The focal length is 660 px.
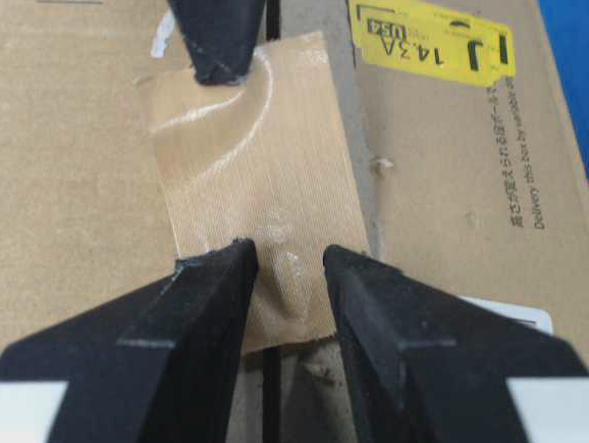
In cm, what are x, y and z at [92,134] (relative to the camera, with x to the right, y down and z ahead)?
(-5.8, -2.5, 19.0)

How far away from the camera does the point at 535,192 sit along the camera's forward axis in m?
0.206

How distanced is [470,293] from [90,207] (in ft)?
0.349

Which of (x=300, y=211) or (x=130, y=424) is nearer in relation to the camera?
(x=130, y=424)

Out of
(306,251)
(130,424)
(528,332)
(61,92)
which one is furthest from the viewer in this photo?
(61,92)

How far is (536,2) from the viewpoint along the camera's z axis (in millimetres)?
253

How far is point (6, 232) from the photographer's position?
17.2cm

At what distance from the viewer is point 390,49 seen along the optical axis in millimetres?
221

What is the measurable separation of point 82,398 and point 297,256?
0.283 ft

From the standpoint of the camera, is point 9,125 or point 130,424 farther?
point 9,125

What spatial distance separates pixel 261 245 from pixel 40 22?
10.9cm

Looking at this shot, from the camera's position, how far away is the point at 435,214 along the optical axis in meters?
0.194

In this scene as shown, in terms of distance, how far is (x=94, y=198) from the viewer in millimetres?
179

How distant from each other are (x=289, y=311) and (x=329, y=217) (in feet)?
0.085

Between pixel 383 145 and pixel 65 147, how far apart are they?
3.65 inches

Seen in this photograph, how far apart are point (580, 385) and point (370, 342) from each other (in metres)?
0.036

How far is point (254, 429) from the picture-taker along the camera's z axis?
6.17 inches

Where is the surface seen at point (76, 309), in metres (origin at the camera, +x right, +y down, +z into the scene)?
(-0.054, 0.022, 0.164)

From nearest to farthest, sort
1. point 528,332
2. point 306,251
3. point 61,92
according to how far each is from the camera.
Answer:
point 528,332, point 306,251, point 61,92

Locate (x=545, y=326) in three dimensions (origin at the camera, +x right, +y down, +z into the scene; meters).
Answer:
(0.070, 0.029, 0.184)

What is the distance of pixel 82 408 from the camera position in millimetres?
80

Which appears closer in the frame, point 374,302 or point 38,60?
point 374,302

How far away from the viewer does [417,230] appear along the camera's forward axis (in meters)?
0.190
